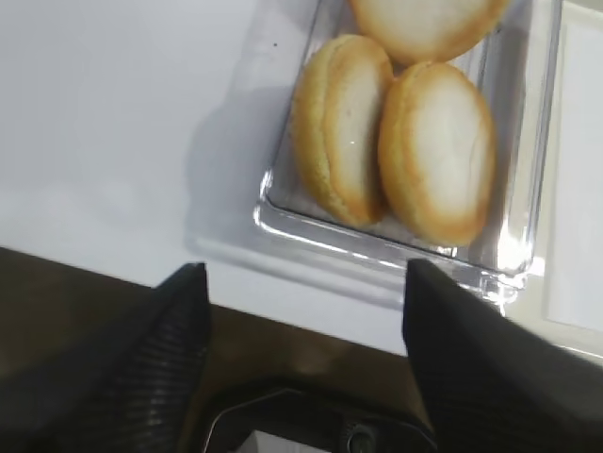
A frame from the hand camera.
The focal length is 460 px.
Along where the gripper points, the separation between its tips and the bun halves located at (395, 142) is 0.103 m.
Along its own axes, the gripper should go toward the bun halves located at (395, 142) by 0.042 m to the right and 0.020 m up.
